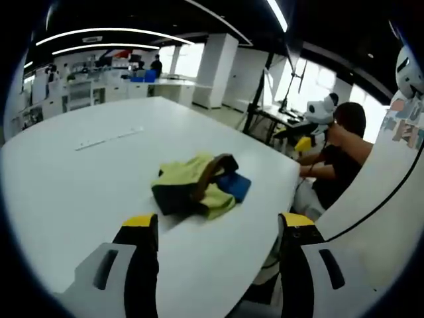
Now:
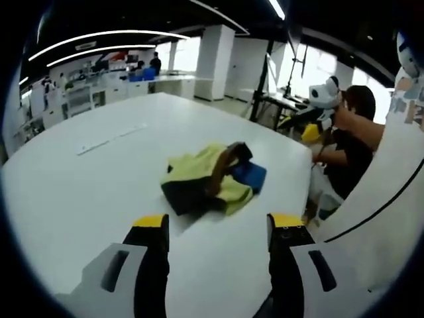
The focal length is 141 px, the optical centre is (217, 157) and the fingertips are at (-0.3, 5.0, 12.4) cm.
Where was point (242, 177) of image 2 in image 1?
[226, 186]
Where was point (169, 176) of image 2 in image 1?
[159, 180]
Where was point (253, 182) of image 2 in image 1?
[236, 192]
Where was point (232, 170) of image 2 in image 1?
[218, 179]
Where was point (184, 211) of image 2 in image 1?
[169, 213]
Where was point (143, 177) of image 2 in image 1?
[135, 179]
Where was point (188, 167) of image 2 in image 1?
[177, 173]
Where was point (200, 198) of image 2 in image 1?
[185, 202]
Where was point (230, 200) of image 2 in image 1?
[213, 206]
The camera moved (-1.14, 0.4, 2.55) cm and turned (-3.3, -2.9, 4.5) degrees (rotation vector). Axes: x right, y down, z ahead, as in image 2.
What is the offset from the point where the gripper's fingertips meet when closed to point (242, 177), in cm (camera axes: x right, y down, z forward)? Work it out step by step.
Match in image 1: (226, 186)
Lens distortion: small
Corrected for the turn = (226, 186) rotated by (3.3, 2.9, -4.5) degrees = (235, 177)
Disparity in x = 235 - 242 = -7 px, too small to triangulate
Depth ≈ 30.7 cm
Right of the camera = (x - centre x) · depth / focal length = (242 - 217) · 30.7 / 141 = 5.4 cm
Down from the camera = (y - centre y) · depth / focal length = (177 - 157) · 30.7 / 141 = 4.4 cm
Offset = (right, down, depth) - fingertips = (5.4, 4.4, 30.7) - (-0.3, 5.0, 12.4) = (5.7, -0.6, 18.3) cm
Is that point where the fingertips would close? no
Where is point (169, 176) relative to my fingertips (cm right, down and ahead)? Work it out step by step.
Match in image 1: (159, 180)
Lens distortion: small
Corrected for the turn = (159, 180) rotated by (3.3, 2.9, -4.5) degrees = (169, 175)
Disparity in y = 175 - 176 = -1 px, too small to triangulate
Depth ≈ 25.1 cm
Right of the camera ≈ -9.0 cm
Down from the camera ≈ 3.6 cm
Offset = (right, down, depth) - fingertips = (-9.0, 3.6, 25.1) - (-0.3, 5.0, 12.4) = (-8.7, -1.4, 12.7) cm
Is that point where the fingertips would close? no
